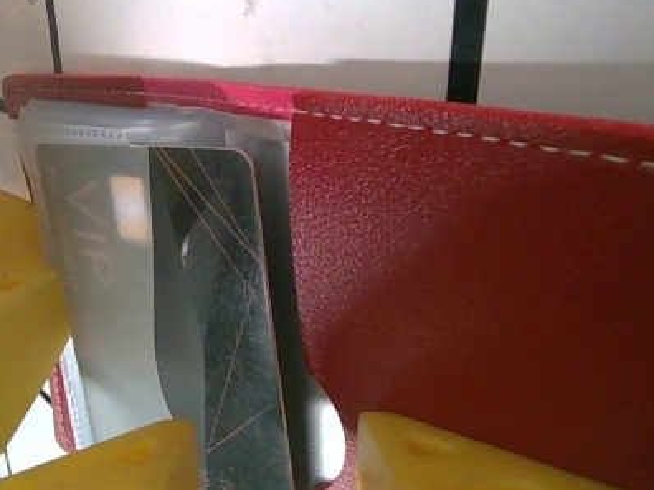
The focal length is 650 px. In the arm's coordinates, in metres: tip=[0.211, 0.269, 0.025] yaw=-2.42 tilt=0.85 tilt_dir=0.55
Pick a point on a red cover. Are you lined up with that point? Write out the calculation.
Red cover: pixel (544, 286)
Spot straight below the gripper: (317, 424)
Error right in the picture ≈ 0.031 m
Error up in the picture ≈ 0.032 m
Picture right, in the arm's axes = (cos(yaw), sin(yaw)) = (cos(-2.42), sin(-2.42)) = (-0.751, -0.661)
Picture up, in the arm's axes = (-sin(yaw), cos(yaw)) = (0.661, -0.751)
Move = error right × picture right + error up × picture up = 0.031 × (-0.751, -0.661) + 0.032 × (0.661, -0.751) = (-0.002, -0.045) m
Goal = tip + move = (0.211, 0.269) + (-0.002, -0.045) = (0.209, 0.224) m
Distance to move = √((-0.002)² + (-0.045)²) = 0.045 m
Lined up (within 0.02 m)? 0.045 ≥ 0.02, so no
